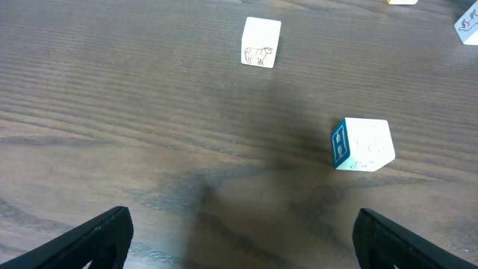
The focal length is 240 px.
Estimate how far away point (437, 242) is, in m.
0.170
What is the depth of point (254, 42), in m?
0.205
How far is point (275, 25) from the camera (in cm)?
20.7
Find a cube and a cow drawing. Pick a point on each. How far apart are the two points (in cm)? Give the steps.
Cube: pixel (361, 137), depth ≈ 16.5 cm
Cow drawing: pixel (252, 53), depth ≈ 21.4 cm
Offset in the image plane ≈ 10.3 cm
Depth offset = 21.4 - 16.5 = 4.9 cm
Distance = √(offset in the image plane² + depth offset²) = √(10.3² + 4.9²) = 11.4 cm
